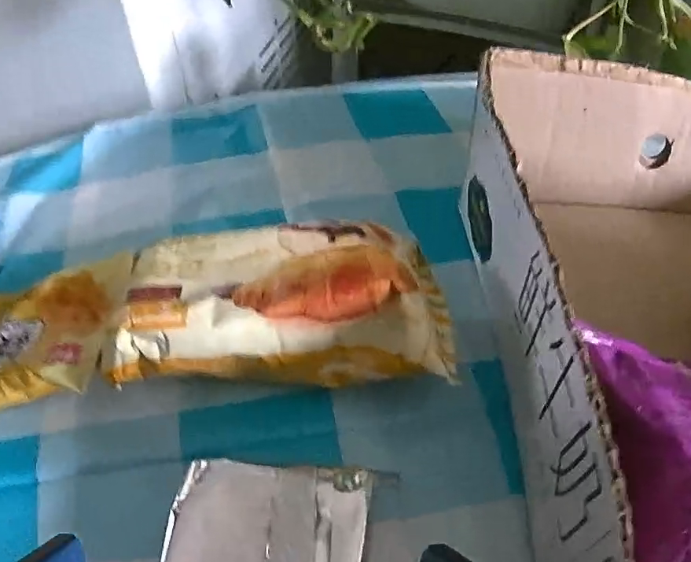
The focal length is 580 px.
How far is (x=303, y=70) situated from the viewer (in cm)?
61.5

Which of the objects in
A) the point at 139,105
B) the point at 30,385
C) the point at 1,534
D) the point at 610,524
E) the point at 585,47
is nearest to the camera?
the point at 610,524

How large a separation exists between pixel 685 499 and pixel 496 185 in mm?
134

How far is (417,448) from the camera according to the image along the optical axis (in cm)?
20.2

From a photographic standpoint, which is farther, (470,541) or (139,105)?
(139,105)

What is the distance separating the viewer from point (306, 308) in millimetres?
188

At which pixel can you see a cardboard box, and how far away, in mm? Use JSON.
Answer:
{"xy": [544, 324], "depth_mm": 173}

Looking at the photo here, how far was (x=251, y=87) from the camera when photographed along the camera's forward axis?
0.50 metres

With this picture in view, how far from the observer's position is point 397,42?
24.08 inches

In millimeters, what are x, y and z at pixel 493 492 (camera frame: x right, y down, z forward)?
(54, 71, 191)

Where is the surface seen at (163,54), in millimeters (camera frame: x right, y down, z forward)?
(-112, -153, 352)

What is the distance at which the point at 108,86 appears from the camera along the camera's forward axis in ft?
1.15

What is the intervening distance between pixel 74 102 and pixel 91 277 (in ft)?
0.67

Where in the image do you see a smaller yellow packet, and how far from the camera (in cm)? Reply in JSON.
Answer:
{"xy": [35, 342], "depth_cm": 20.8}

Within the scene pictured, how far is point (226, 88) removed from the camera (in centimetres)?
45.3

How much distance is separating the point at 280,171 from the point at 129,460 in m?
0.18

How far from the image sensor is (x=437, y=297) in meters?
0.21

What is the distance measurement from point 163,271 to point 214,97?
27.4 cm

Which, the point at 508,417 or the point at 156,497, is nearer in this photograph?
the point at 156,497
